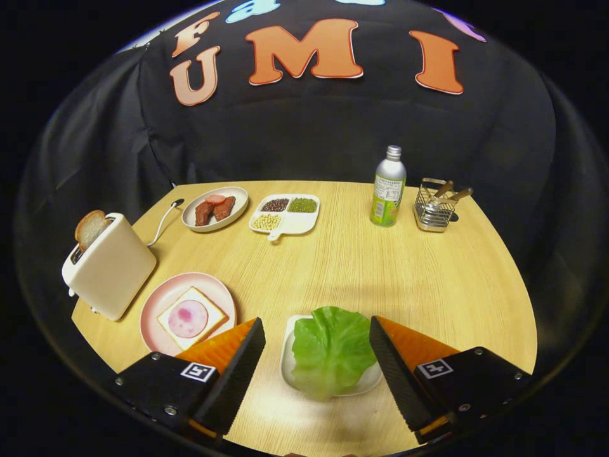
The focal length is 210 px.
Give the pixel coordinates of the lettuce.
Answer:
[332,348]

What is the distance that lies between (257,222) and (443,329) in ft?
1.502

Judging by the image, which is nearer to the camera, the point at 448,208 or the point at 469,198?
the point at 448,208

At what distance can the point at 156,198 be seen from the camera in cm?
97.2

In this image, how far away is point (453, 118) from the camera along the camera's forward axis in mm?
439

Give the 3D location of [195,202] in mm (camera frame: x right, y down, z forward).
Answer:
(-353, -100, 603)

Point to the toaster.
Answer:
(109, 272)

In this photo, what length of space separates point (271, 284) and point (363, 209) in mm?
306

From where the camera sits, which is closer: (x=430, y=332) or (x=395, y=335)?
(x=395, y=335)

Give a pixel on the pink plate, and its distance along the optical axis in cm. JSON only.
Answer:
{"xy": [159, 304], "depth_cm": 30.5}

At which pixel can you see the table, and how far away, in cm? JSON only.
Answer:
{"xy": [349, 267], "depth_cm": 36.5}

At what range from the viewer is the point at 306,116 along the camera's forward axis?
1.979 feet

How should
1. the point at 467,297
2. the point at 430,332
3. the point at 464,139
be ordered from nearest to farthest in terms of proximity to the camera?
the point at 430,332, the point at 467,297, the point at 464,139

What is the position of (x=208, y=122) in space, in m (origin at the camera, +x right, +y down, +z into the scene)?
(-0.423, -0.527, 0.725)

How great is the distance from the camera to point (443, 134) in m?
0.493

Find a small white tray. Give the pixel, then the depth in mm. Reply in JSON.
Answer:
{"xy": [287, 355], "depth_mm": 233}

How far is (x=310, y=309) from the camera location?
30.4 cm

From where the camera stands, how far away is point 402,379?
6.1 centimetres

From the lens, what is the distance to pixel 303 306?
311mm

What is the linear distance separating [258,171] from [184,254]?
54.1 centimetres

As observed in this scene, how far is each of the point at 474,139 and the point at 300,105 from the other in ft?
1.959

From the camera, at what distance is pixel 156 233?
0.509 m
